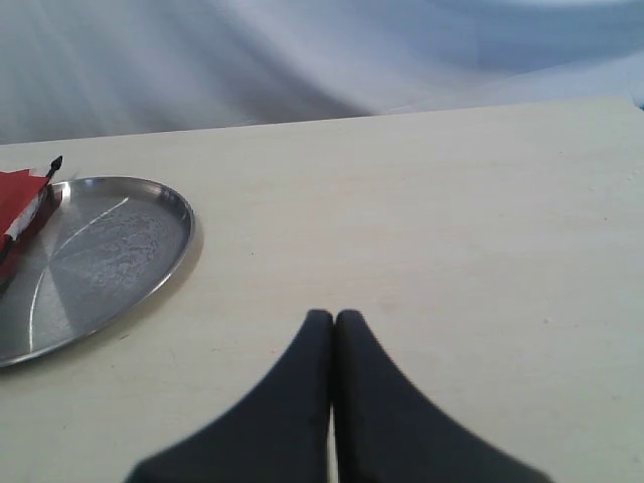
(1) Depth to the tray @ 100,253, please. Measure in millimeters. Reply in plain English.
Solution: It's roughly 463mm from the lens.
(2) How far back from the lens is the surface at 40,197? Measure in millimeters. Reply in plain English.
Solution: It's about 520mm away.
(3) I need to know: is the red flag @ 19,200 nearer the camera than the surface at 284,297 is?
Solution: no
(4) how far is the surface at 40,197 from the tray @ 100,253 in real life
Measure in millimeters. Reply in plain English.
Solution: Roughly 117mm in a straight line.
